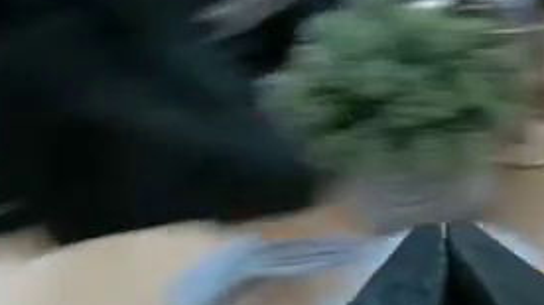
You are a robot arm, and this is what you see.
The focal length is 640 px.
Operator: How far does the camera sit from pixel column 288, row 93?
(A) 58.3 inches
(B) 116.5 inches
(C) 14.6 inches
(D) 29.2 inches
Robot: (C) 14.6 inches
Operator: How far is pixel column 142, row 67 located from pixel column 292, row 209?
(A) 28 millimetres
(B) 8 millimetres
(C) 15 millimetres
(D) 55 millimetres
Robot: (D) 55 millimetres
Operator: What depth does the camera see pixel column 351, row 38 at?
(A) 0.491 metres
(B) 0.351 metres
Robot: (B) 0.351 metres
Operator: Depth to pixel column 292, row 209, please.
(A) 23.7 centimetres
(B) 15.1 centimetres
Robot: (B) 15.1 centimetres
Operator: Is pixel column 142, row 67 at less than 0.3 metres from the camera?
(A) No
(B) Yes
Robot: (B) Yes
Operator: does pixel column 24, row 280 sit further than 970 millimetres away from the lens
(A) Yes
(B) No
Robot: (B) No
